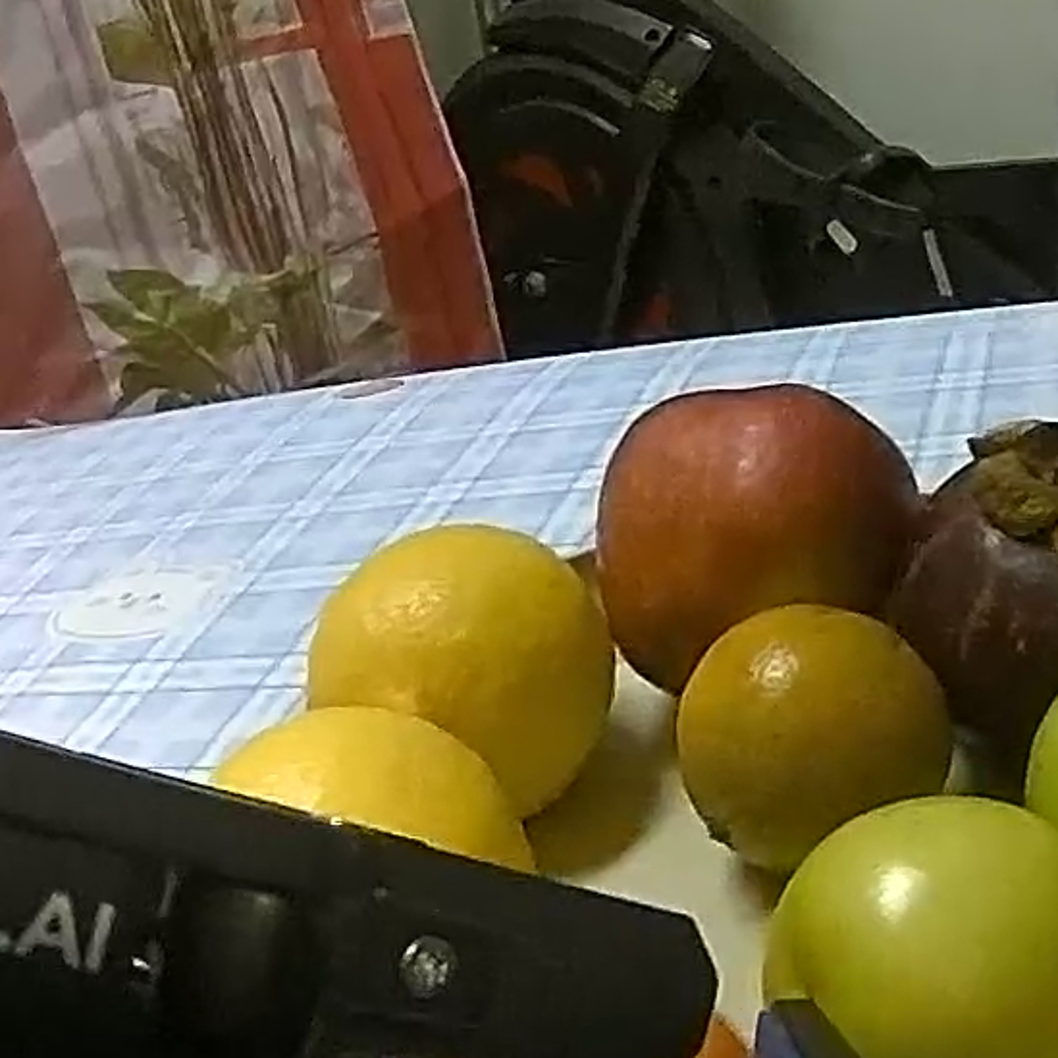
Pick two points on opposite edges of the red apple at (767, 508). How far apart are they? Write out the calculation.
Actual span ≈ 6.0 cm
Opposite edges: (598, 575), (903, 455)
Span in pixels = √((903 - 598)² + (575 - 455)²) = 328 px
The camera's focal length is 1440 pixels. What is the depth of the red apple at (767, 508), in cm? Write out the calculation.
Depth = focal length · actual span / span in pixels = 1440 · 6.0 / 328 = 26.3 cm
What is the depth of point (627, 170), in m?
1.224
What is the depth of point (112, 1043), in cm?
7.5
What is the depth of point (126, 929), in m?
0.076
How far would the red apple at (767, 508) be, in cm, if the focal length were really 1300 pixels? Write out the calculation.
Depth = focal length · actual span / span in pixels = 1300 · 6.0 / 328 = 23.8 cm
